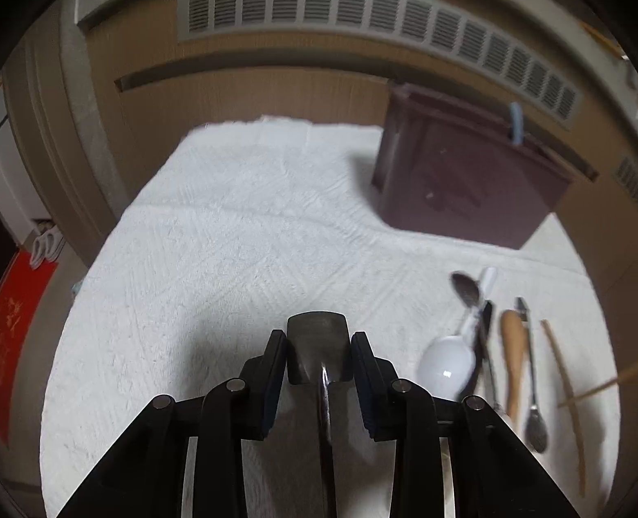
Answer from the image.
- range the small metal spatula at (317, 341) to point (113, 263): 17.8 centimetres.
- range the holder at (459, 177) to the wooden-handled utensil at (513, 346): 13.1 centimetres.
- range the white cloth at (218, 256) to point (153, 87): 32.7 centimetres.
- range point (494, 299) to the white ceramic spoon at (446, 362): 8.4 centimetres.
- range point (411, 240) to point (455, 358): 10.2 centimetres.
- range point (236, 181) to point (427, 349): 21.5 centimetres.
